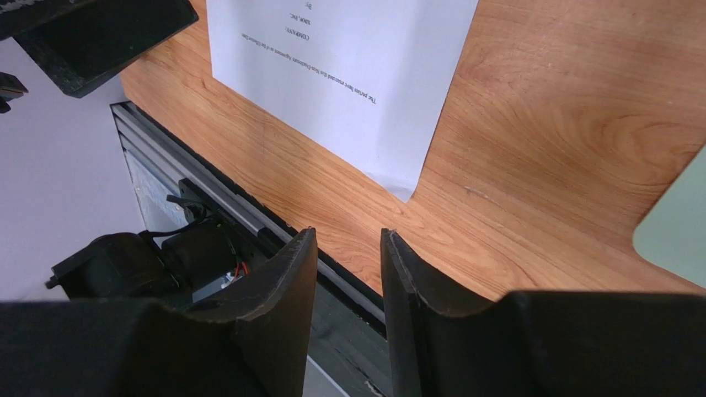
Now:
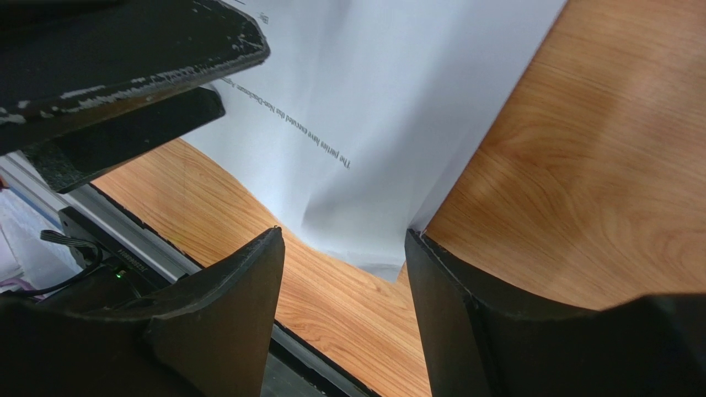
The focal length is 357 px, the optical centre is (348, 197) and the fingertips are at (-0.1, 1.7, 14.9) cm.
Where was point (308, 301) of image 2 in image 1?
[352, 233]
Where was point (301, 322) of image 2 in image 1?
[348, 255]
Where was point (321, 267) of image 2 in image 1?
[360, 200]
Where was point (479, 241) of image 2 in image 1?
[469, 154]
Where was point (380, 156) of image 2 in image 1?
[394, 94]
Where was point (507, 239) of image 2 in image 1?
[488, 149]
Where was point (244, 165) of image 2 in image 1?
[303, 116]
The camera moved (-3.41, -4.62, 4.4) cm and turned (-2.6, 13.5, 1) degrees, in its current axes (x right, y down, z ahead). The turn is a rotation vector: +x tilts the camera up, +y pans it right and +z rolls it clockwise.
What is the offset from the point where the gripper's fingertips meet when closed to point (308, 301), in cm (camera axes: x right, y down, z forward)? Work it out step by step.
Match in image 1: (352, 233)
Lens distortion: small
With the camera's turn undone = (352, 233) rotated by (2.6, -13.5, -1) degrees = (267, 218)
Disparity in y = 218 - 301 = -83 px
Pixels from centre = 218 - 197 = 21 px
Depth = (focal length * move down - pixels from centre * move ahead) / disparity = (357 * (-4.62) - 21 * 4.4) / (-83) = (-1649.34 - 92.4) / (-83) = -1741.74 / (-83) = 21.0 cm
Right of the camera = (x - centre x) * depth / focal length = (308 - 348) * 21.0 / 357 = -2.4 cm
Down from the camera = (y - centre y) * depth / focal length = (301 - 197) * 21.0 / 357 = 6.1 cm
From the fingertips = (right, down, depth) - fingertips = (-2.4, 6.1, 21.0) - (-0.1, 1.7, 14.9) = (-2.3, 4.4, 6.1) cm
Between the fingers? no
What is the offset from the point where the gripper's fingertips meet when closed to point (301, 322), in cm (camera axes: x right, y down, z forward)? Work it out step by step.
Match in image 1: (348, 255)
Lens distortion: small
With the camera's turn undone = (348, 255) rotated by (2.6, -13.5, -1) degrees = (263, 241)
Disparity in y = 241 - 322 = -81 px
Pixels from centre = 241 - 197 = 44 px
Depth = (focal length * move down - pixels from centre * move ahead) / disparity = (357 * (-4.62) - 44 * 4.4) / (-81) = (-1649.34 - 193.6) / (-81) = -1842.94 / (-81) = 22.8 cm
Right of the camera = (x - centre x) * depth / focal length = (301 - 348) * 22.8 / 357 = -3.0 cm
Down from the camera = (y - centre y) * depth / focal length = (322 - 197) * 22.8 / 357 = 8.0 cm
From the fingertips = (right, down, depth) - fingertips = (-3.0, 8.0, 22.8) - (-0.1, 1.7, 14.9) = (-2.9, 6.3, 7.9) cm
Between the fingers? no
